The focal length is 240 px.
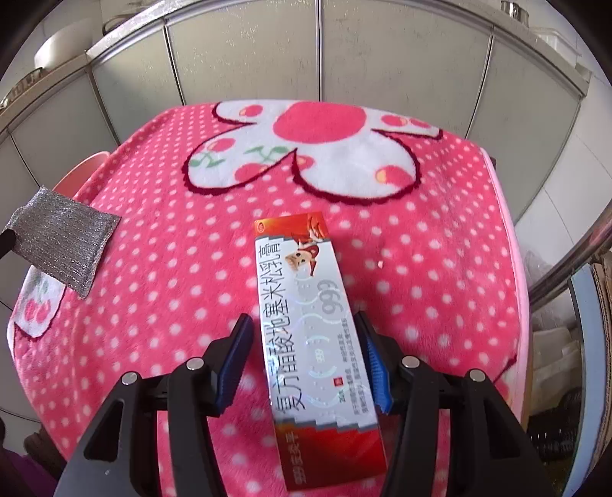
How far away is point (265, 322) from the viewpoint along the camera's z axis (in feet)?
0.312

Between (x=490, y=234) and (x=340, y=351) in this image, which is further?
(x=490, y=234)

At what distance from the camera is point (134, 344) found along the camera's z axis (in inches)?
4.33

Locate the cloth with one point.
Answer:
(63,239)

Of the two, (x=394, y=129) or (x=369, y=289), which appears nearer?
(x=369, y=289)

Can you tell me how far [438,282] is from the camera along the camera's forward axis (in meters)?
0.127

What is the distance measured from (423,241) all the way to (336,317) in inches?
3.60

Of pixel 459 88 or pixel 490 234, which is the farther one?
pixel 459 88

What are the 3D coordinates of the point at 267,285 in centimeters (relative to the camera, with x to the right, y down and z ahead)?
(-1.7, 1.1, 10.4)

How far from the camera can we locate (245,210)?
167 millimetres

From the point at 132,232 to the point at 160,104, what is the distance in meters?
0.621

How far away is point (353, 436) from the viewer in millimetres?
67

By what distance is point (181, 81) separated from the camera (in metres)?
0.435

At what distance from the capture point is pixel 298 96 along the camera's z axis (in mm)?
467

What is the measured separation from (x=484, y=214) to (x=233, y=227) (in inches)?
8.37

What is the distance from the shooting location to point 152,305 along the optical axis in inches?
4.94

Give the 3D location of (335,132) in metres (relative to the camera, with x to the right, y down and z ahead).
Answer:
(0.032, -0.133, 0.217)

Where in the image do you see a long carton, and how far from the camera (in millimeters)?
(310, 321), 94 millimeters

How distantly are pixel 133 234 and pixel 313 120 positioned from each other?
217mm
